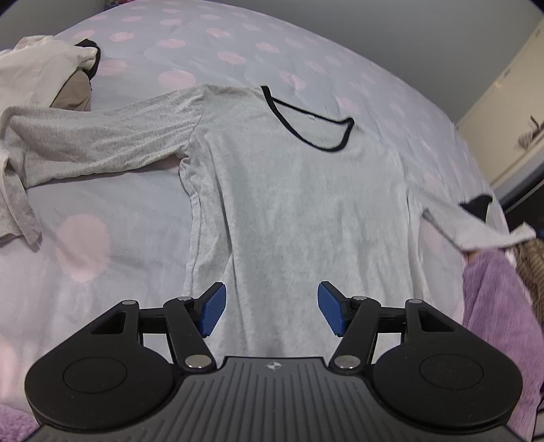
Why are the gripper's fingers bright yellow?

They aren't yellow; the gripper's fingers are black.

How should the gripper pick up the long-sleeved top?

Pinch a fold of the fabric gently and lift slowly so it doesn't snag or stretch.

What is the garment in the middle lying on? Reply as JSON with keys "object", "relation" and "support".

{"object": "garment", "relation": "on", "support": "polka-dot sheet"}

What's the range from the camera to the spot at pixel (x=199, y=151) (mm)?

265 millimeters

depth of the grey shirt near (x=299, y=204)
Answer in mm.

299 millimeters

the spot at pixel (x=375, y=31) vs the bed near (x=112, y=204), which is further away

the spot at pixel (x=375, y=31)

